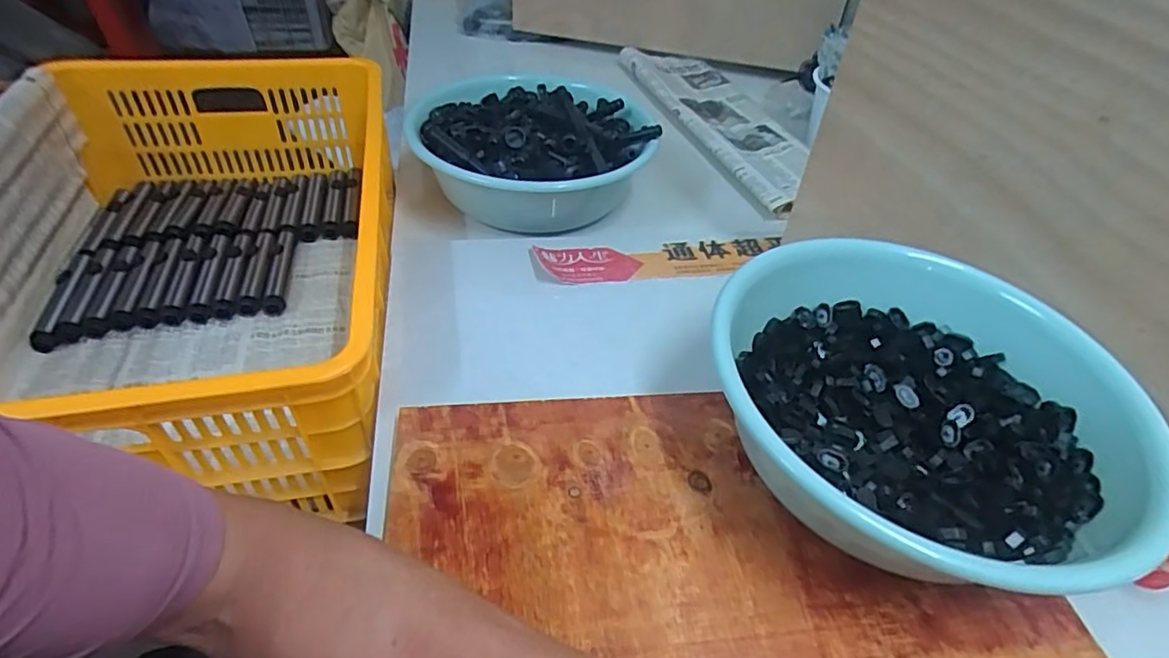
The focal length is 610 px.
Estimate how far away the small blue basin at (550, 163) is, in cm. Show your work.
Opposite edges: (405, 132), (663, 132)
True size ~ 32.5 cm
Size in the image = 663 - 405 = 258 px
Depth = focal length * true size / size in the image = 610 * 32.5 / 258 = 76.8 cm
